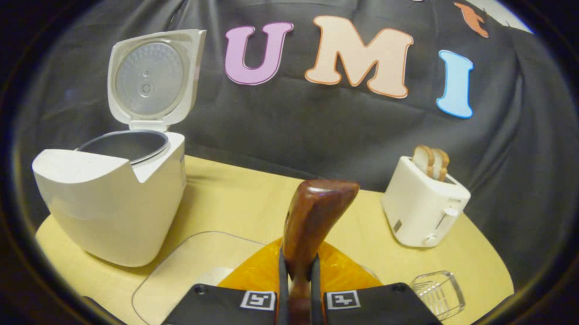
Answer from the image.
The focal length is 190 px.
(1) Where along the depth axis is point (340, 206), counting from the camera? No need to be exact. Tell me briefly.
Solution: The depth is 8 centimeters.
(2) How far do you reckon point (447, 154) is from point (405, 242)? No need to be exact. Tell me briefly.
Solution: Roughly 48 centimeters.
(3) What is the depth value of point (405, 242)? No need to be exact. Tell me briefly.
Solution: Its depth is about 31 centimeters.
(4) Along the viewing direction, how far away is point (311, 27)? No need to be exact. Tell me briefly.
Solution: 52 centimeters or so.
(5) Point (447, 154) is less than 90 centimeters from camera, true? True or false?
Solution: True
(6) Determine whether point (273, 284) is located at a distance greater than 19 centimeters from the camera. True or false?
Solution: False
